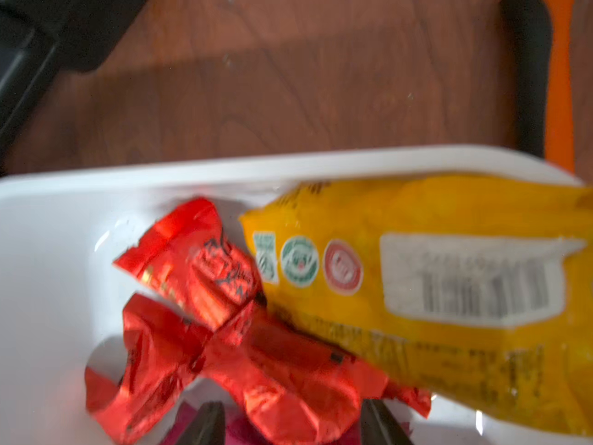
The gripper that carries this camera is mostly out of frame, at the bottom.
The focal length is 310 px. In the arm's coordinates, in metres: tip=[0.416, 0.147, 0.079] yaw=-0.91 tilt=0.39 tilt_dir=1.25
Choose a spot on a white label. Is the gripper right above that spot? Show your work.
White label: pixel (436, 263)
Where the gripper would land: (310, 380)
Offset right in the picture ≈ 0.035 m
Offset up in the picture ≈ 0.049 m
Picture right, in the arm's axes = (cos(yaw), sin(yaw)) = (cos(-0.91), sin(-0.91)) = (0.614, -0.790)
Picture up, in the arm's axes = (-sin(yaw), cos(yaw)) = (0.790, 0.614)
Move = offset right × picture right + offset up × picture up = 0.035 × (0.614, -0.790) + 0.049 × (0.790, 0.614) = (0.060, 0.002) m
Target = tip + move = (0.416, 0.147) + (0.060, 0.002) = (0.476, 0.149) m
Length of the move = √(0.060² + 0.002²) = 0.060 m
Lined up (within 0.02 m)? 0.060 ≥ 0.02, so no
